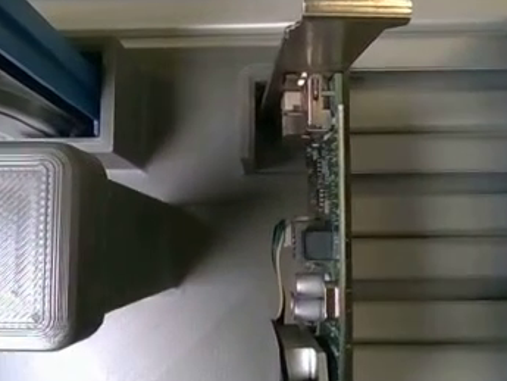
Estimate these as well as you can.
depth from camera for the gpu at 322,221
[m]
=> Depth: 0.15 m.
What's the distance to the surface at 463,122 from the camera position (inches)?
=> I'd estimate 9 in.
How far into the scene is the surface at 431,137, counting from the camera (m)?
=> Depth: 0.22 m.
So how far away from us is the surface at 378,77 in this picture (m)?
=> 0.23 m or so.
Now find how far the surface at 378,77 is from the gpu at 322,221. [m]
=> About 0.10 m.
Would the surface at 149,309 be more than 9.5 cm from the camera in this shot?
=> yes
